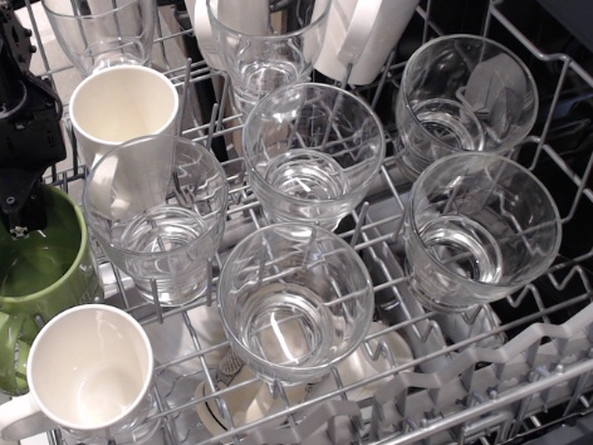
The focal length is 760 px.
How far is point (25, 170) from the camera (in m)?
0.477
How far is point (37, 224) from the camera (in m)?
0.520
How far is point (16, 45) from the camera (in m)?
0.438
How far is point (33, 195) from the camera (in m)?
0.487
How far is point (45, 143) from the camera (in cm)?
47.4
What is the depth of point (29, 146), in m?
0.472
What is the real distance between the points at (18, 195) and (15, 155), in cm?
2.8
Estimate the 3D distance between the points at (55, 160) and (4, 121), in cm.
4.8
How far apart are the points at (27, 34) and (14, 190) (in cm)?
9.4
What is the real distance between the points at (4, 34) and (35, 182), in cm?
11.5
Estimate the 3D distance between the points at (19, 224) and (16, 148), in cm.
4.6
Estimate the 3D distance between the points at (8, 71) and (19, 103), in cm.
2.1
